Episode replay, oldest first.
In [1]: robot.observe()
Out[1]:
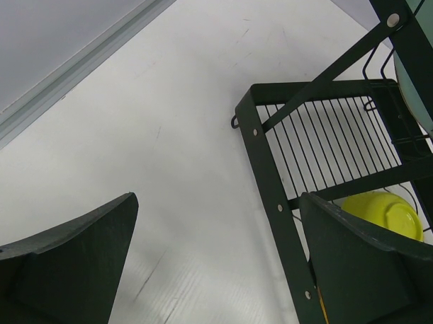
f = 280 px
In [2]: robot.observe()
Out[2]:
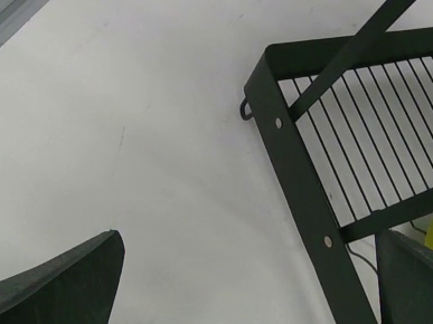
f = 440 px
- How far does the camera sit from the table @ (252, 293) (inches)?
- 12.9 inches.
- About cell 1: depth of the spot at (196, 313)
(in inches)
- 11.8 inches.
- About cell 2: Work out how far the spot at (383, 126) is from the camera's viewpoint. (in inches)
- 16.5 inches.
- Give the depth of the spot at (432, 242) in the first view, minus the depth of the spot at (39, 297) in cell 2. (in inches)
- 12.8 inches.
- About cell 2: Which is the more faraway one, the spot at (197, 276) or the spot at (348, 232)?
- The spot at (197, 276).
